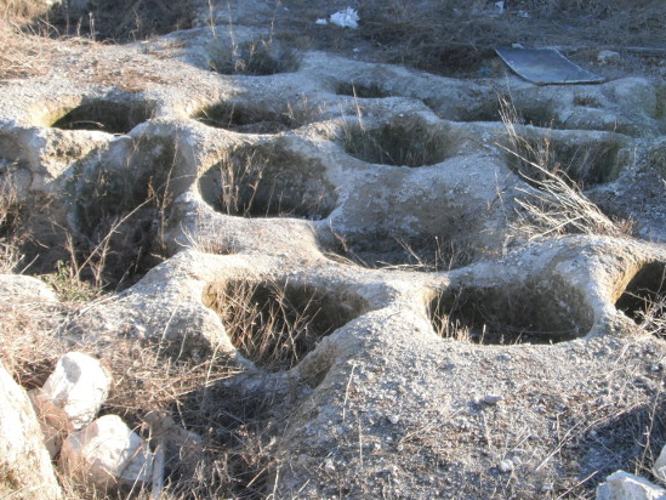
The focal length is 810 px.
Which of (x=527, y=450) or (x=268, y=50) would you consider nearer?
(x=527, y=450)

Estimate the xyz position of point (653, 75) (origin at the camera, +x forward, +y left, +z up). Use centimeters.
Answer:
(654, -263, 143)

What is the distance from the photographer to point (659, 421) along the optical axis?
120 inches

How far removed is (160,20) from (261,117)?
221 centimetres

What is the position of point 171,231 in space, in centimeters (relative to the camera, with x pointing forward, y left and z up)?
(491, 96, 11)

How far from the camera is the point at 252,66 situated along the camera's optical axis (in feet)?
22.5

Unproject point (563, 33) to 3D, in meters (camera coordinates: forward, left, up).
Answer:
(7.44, -2.14, 2.01)

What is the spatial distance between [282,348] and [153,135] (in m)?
2.13

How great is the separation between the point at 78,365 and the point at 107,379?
149mm

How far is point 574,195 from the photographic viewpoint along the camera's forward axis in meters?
4.37

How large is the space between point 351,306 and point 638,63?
13.6 ft

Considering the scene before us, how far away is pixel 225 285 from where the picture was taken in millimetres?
4199

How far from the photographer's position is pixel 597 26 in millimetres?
7592

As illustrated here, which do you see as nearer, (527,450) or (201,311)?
(527,450)

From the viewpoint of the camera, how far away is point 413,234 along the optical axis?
4.84m

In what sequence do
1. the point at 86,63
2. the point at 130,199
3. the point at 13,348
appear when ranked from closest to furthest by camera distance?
1. the point at 13,348
2. the point at 130,199
3. the point at 86,63

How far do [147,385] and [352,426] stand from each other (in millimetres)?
984

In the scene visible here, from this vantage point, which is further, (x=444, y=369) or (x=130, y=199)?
(x=130, y=199)

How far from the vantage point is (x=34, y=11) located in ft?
24.0

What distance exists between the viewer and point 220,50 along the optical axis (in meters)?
6.91

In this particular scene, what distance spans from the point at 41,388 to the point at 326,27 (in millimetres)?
5100

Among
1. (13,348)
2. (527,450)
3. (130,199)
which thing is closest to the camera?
(527,450)

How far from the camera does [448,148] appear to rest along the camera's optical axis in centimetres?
548
